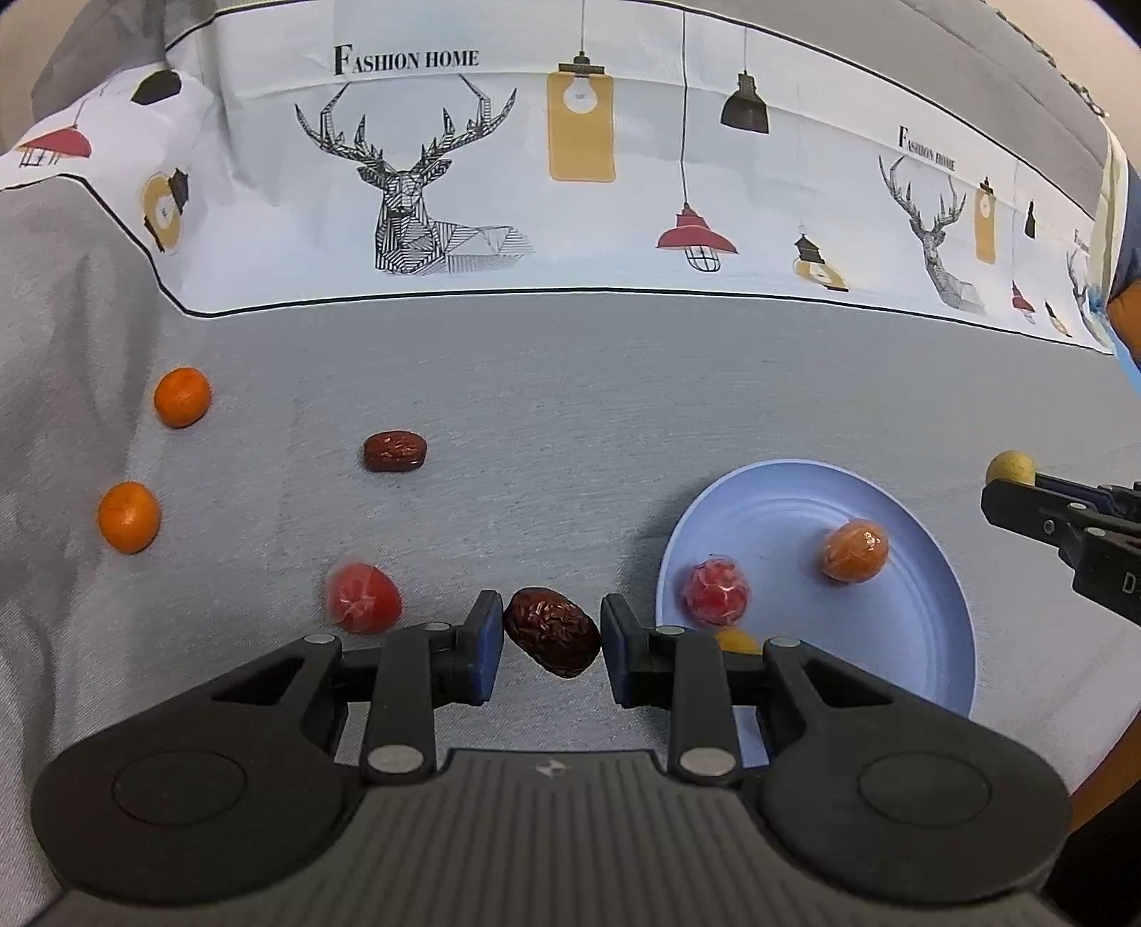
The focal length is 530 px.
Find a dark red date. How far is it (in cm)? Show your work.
Position in the image: (553, 630)
Edges: (513, 597), (592, 663)
Span in the image = √((592 - 513)² + (663 - 597)²) = 103 px
True span ≈ 3.0 cm
Depth = focal length · true span / span in the image = 530 · 3.0 / 103 = 15.4 cm
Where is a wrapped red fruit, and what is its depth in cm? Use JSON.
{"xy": [361, 597], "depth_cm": 21.3}
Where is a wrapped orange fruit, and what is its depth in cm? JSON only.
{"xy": [853, 551], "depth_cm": 25.3}
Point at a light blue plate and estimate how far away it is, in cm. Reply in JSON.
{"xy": [920, 628], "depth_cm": 25.4}
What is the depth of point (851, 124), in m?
0.44
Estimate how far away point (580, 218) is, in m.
0.43
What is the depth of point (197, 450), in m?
0.27
